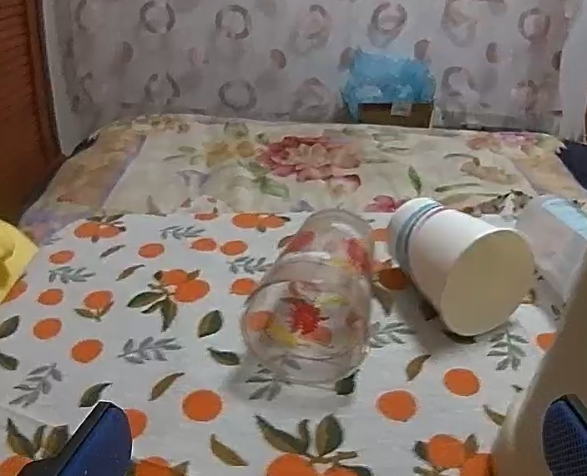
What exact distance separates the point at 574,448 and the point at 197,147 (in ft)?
4.212

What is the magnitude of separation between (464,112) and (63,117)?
71.41 inches

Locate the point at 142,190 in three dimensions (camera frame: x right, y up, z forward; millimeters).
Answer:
(-321, 102, 1056)

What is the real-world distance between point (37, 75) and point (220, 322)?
45.07 inches

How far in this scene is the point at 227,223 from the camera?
426 millimetres

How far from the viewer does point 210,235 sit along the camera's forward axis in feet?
1.337

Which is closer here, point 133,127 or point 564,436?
point 564,436

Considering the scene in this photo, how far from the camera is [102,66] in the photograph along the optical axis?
2080mm

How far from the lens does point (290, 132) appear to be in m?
1.435

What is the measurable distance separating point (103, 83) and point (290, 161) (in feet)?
4.244

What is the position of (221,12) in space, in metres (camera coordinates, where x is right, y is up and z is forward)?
(-0.311, 0.937, 1.985)

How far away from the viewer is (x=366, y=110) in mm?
1963

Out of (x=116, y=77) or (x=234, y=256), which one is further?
(x=116, y=77)

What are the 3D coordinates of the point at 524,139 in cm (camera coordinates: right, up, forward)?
(71.4, 31.4, 146.7)

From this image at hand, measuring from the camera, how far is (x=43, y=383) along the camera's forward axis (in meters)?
0.263

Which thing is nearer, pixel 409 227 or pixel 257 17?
pixel 409 227

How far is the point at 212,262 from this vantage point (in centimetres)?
37.5

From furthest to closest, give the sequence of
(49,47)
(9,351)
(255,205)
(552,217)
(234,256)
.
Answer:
1. (49,47)
2. (255,205)
3. (234,256)
4. (552,217)
5. (9,351)

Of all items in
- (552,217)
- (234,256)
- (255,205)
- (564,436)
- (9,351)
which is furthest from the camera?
(255,205)

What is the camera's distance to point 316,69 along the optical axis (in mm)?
2110

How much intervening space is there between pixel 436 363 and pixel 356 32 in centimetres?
199.4

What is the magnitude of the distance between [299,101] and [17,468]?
209.3 cm

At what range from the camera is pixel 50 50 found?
196.6 centimetres
